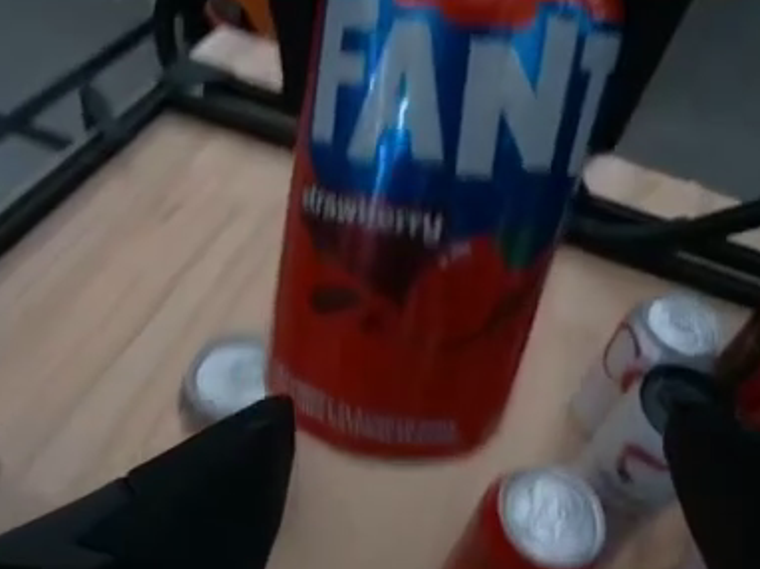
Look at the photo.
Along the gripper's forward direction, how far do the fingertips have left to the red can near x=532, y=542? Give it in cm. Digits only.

15.4

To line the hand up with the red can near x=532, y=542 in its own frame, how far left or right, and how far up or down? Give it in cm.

3.9 to the right and 14.9 down

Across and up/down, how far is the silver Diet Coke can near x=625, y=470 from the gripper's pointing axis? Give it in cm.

9.7 to the right and 14.2 down

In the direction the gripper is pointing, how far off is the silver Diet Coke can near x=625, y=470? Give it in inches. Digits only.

8.1

